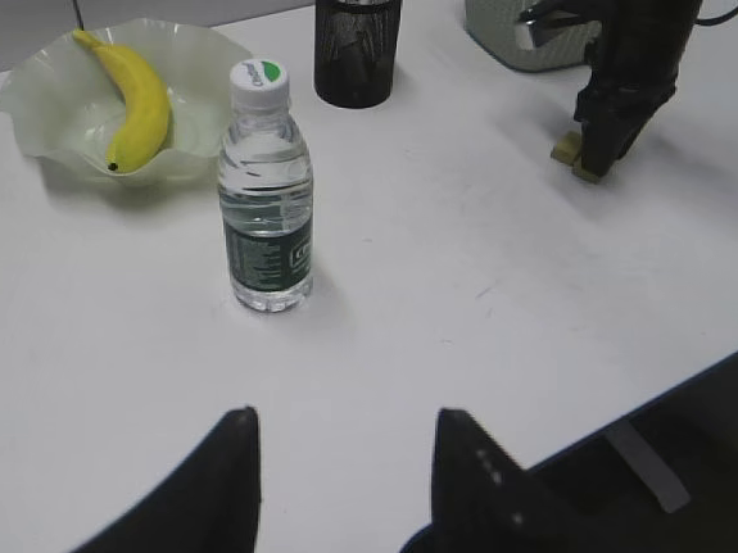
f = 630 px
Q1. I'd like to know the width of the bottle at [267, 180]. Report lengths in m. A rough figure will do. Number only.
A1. 0.06

